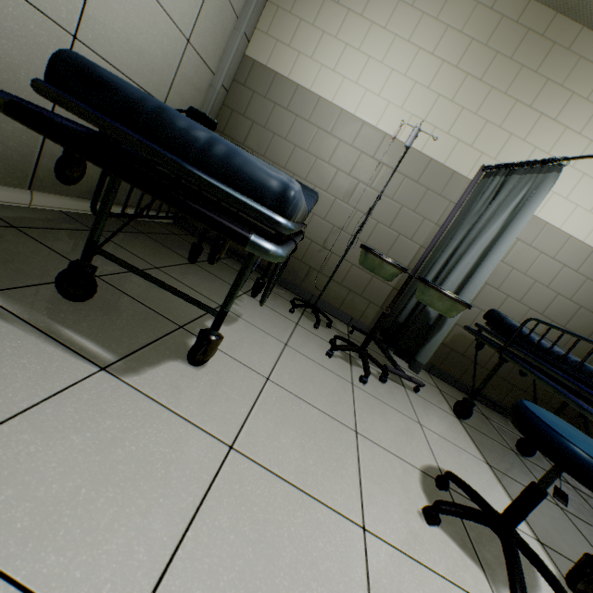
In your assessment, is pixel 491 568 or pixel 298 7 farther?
pixel 298 7

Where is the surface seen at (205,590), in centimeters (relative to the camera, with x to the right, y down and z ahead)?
(-19, 61, 61)

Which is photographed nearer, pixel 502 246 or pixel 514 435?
pixel 502 246

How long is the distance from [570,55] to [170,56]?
334 cm

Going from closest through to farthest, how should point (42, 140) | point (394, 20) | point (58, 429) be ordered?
point (58, 429), point (42, 140), point (394, 20)

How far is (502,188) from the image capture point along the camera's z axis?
226 cm

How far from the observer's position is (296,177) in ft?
10.1

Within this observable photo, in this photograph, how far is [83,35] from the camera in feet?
5.28

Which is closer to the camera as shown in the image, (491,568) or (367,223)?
(491,568)

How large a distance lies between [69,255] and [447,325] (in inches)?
95.8

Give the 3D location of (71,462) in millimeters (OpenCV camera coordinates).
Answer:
(-527, 390, 696)

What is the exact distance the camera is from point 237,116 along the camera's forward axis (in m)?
3.06

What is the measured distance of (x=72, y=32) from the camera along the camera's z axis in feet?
5.11

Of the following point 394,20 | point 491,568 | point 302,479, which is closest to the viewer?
point 302,479

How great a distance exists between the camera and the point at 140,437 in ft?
2.76

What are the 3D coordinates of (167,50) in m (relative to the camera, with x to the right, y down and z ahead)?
(-0.93, -1.77, 2.13)

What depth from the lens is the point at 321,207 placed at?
3105 mm

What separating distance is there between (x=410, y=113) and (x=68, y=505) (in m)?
3.48

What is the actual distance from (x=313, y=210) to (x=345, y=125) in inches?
34.1

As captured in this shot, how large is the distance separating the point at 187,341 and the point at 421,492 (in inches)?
48.4

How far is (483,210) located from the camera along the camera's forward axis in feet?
7.93

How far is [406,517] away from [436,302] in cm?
119

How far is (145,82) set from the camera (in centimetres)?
211
